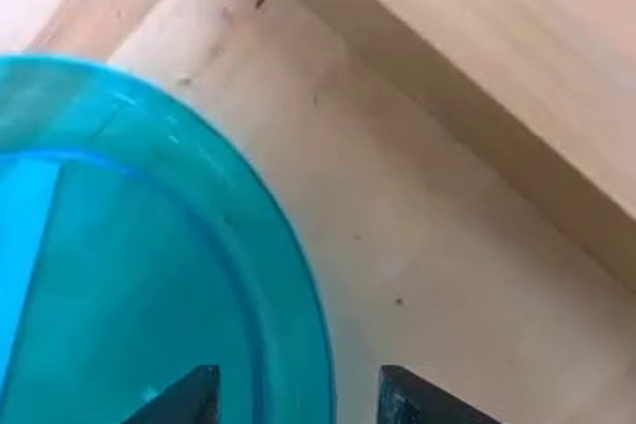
[request] teleop check: sideways distance from claw to the teal plate at [29, 238]?
A) left 2.6 inches
B) right 2.6 inches
[reply] A
[request] In the image, to point at the teal plate at [29, 238], up or down for the end effector?
A) down
B) up
[reply] B
[request] What's the approach distance from the fingertips to the teal plate at [29, 238]?
A) 1.7 inches
B) 0.8 inches
[reply] A
